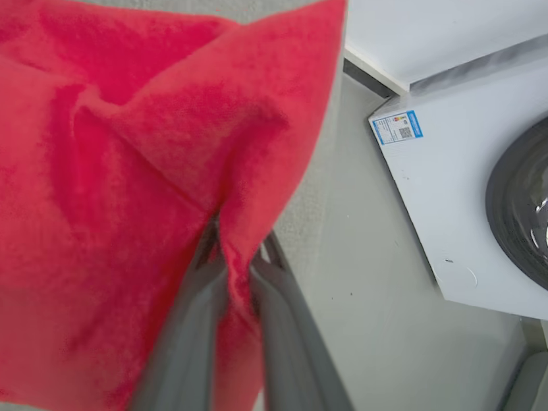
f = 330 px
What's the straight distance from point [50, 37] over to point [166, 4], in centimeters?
8 centimeters.

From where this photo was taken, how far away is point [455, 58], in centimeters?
77 centimeters.

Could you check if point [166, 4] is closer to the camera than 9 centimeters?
No.

